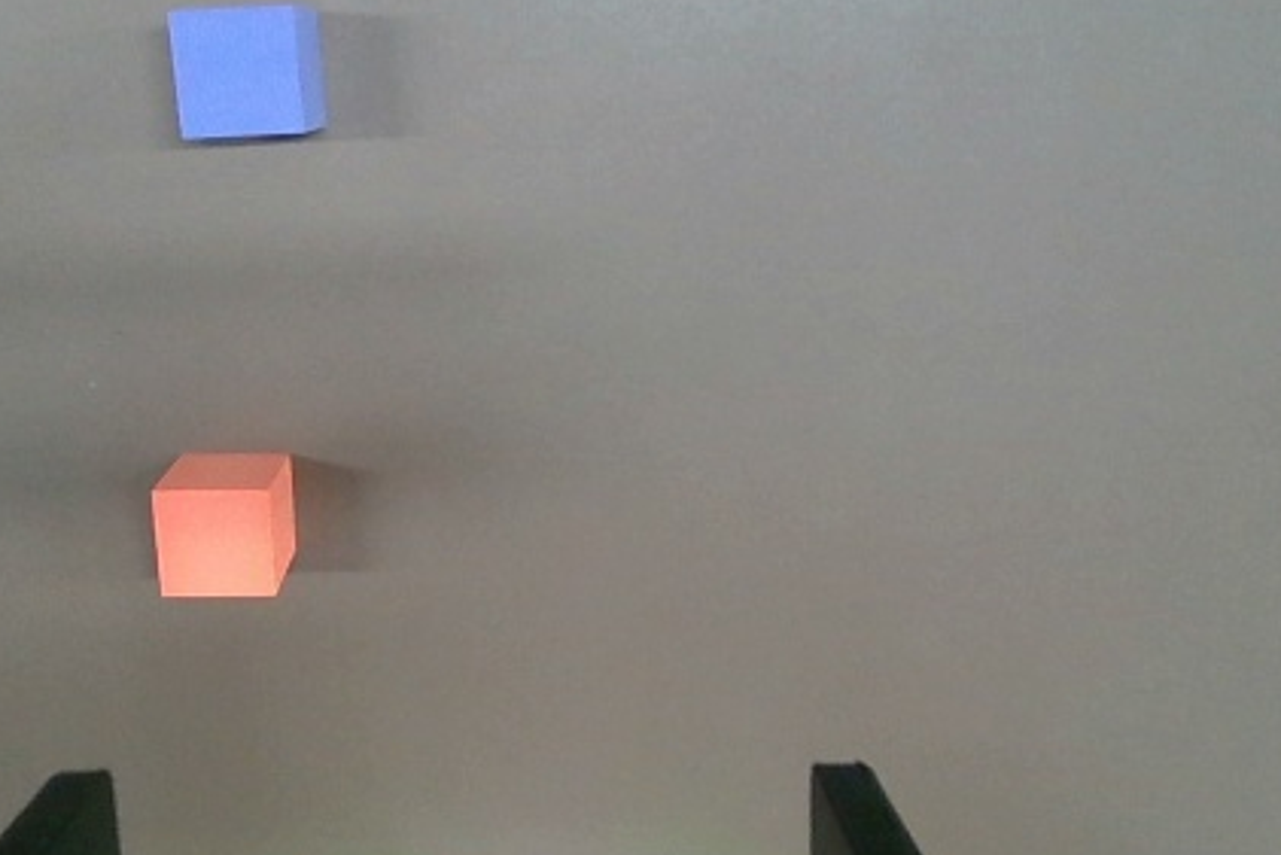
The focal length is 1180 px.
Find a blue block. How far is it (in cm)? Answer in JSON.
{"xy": [247, 71], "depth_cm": 55.7}
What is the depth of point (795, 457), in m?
0.668
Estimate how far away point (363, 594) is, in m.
0.691
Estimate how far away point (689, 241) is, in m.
0.638
